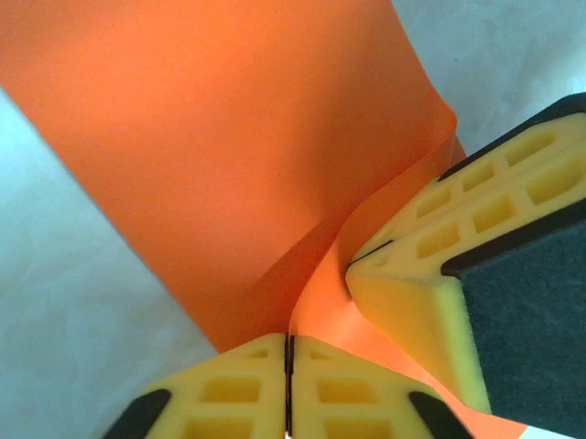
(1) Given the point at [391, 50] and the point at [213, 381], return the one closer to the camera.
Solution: The point at [213, 381].
